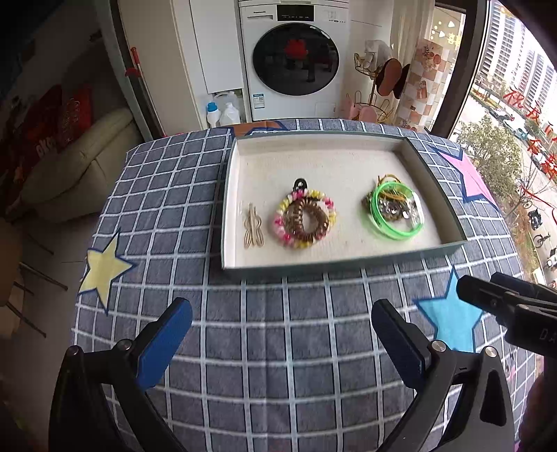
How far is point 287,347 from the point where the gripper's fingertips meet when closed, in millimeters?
89

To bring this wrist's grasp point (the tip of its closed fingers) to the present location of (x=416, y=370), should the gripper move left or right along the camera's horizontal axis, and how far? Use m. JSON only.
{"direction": "right", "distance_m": 0.051}

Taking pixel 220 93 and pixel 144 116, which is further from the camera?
pixel 220 93

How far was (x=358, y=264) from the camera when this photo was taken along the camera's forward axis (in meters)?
0.205

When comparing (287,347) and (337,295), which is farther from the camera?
(337,295)

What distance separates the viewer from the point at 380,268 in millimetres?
222

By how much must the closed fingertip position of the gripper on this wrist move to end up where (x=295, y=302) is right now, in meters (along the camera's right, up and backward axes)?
(0.015, -0.030, -0.078)

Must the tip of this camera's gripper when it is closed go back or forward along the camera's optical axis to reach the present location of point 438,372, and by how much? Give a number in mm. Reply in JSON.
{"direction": "back", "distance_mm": 82}

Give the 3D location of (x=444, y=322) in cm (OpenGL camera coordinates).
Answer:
(19.0, -9.9, -18.2)

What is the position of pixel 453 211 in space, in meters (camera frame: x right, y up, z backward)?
(0.233, 0.035, -0.219)

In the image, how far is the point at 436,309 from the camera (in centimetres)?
19.2

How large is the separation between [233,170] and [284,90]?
1.155 m

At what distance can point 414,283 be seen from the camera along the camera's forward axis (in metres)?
0.210

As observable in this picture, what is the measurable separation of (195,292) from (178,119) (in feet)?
3.547

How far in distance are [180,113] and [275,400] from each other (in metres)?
1.206

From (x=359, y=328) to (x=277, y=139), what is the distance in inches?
10.99

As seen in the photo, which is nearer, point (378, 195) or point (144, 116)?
point (378, 195)

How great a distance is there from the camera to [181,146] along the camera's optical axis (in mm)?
351

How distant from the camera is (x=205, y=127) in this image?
43.25 inches

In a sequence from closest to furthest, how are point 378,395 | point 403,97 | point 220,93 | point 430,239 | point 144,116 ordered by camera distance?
point 378,395
point 430,239
point 403,97
point 144,116
point 220,93

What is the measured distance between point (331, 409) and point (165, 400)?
6.70 inches

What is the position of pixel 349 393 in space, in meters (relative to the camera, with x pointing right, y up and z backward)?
(0.066, -0.149, -0.158)

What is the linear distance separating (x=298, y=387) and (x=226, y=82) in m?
1.462

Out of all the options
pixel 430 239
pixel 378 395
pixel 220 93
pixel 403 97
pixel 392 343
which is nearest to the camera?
pixel 392 343

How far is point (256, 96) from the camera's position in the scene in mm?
1143

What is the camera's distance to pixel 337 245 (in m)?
0.235

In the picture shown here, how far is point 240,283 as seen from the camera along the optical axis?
220 mm
